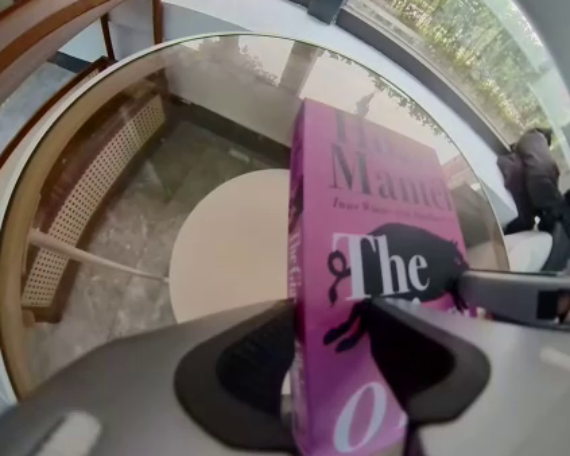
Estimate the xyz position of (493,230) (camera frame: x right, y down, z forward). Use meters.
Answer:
(0.354, 0.017, 0.238)

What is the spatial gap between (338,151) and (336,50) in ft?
0.808

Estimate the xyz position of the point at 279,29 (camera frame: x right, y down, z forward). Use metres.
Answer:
(-0.034, -0.413, 0.314)

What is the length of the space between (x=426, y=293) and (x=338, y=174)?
0.333 ft

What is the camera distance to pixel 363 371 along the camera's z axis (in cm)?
9.8

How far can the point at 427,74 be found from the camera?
0.415 m

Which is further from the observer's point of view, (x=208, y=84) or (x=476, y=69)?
(x=476, y=69)

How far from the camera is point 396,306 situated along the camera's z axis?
0.257 feet

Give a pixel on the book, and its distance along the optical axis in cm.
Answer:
(357, 261), 10.4 cm

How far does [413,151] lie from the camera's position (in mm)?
123

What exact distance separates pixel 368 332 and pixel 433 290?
0.210 ft

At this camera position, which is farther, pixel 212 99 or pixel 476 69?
pixel 476 69

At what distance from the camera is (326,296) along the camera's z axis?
0.326 feet

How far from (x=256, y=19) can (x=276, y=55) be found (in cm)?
22.7

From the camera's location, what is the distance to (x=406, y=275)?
0.371ft

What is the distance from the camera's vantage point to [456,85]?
1.461 ft

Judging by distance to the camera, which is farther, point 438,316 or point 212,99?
point 212,99

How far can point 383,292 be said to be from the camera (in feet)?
0.343
